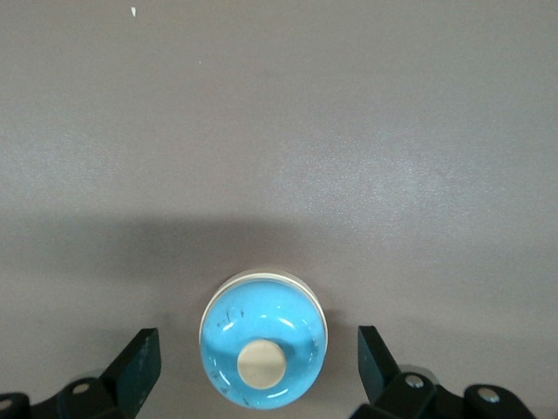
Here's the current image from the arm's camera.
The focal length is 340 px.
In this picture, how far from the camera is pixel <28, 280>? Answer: About 7.1 inches
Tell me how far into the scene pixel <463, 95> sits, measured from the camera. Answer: About 6.9 inches
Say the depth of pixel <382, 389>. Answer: About 4.5 inches
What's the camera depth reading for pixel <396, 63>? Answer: About 7.0 inches
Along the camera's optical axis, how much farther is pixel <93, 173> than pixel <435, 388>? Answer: About 3.1 inches
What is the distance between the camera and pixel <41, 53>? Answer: About 7.1 inches
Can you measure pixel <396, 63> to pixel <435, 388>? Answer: About 6.0 inches
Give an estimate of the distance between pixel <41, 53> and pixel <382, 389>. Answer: About 9.0 inches
